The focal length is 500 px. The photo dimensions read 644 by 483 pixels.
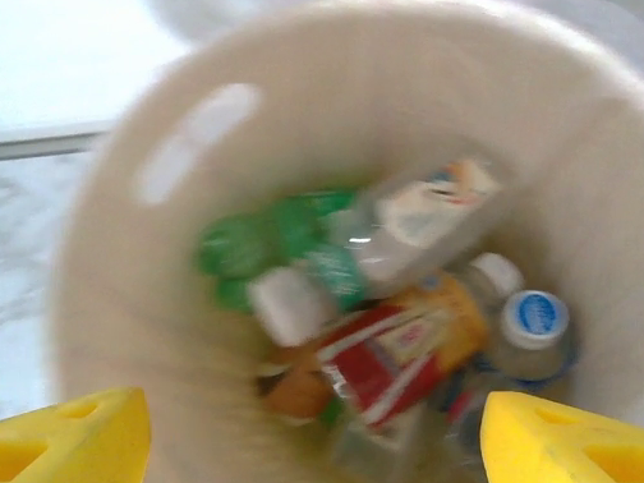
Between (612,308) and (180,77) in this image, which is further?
(180,77)

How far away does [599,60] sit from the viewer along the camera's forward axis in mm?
198

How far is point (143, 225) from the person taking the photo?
270mm

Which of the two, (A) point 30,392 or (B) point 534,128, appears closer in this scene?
(B) point 534,128

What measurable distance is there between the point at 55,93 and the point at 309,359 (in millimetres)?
504

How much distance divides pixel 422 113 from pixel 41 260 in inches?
20.77

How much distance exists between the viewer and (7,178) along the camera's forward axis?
69.6 centimetres

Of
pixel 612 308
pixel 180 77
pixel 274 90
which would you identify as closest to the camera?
pixel 612 308

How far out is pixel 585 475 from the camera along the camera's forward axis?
6.3cm

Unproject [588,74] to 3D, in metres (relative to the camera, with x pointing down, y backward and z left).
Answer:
(-0.069, -0.206, -0.110)

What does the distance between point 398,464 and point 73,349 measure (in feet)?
0.672

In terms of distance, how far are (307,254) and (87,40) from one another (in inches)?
15.68

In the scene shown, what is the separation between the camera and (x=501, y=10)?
21.7 cm

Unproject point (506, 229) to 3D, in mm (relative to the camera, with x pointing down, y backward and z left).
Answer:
(-9, -355, -130)

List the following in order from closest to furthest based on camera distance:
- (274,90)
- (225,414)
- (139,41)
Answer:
(274,90) < (225,414) < (139,41)

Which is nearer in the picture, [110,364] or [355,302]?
[110,364]

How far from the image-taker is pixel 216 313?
0.341 m

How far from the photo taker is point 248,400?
0.353 metres

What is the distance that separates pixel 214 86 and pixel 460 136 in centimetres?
15.4

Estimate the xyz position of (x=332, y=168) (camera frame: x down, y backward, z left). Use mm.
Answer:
(-53, -359, -8)

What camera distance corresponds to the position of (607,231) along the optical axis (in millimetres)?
232

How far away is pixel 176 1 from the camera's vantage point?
0.468m

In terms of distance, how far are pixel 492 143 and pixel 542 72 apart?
75mm
